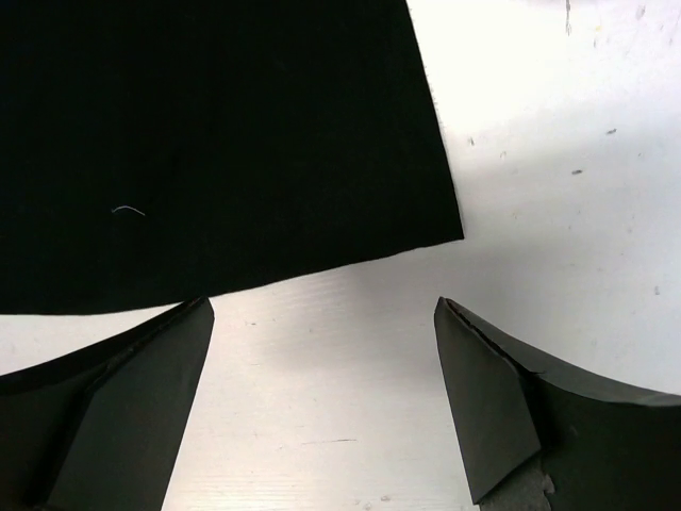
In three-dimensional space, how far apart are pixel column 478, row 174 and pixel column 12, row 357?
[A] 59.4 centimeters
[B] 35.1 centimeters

B

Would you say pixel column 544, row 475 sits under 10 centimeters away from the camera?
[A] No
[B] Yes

B

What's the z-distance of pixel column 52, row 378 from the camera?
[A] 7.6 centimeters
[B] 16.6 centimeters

A

